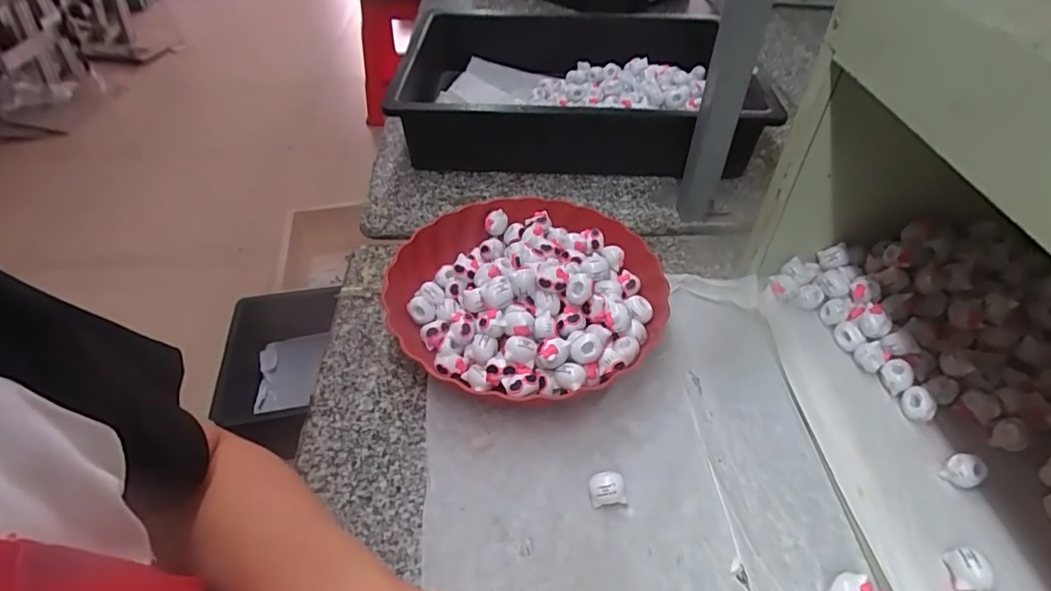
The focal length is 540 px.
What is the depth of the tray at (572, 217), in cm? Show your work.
Endpoints: (382, 295), (669, 295)
True span ≈ 26.3 cm
Span in the image = 669 − 382 = 287 px
Depth = focal length × true span / span in the image = 540 × 26.3 / 287 = 49.5 cm
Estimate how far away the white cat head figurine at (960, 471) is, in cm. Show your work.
Endpoints: (938, 472), (988, 472)
True span ≈ 3.5 cm
Span in the image = 988 − 938 = 50 px
Depth = focal length × true span / span in the image = 540 × 3.5 / 50 = 37.8 cm
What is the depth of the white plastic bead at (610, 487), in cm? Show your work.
Endpoints: (588, 489), (624, 489)
True span ≈ 2.6 cm
Span in the image = 624 − 588 = 36 px
Depth = focal length × true span / span in the image = 540 × 2.6 / 36 = 39.0 cm
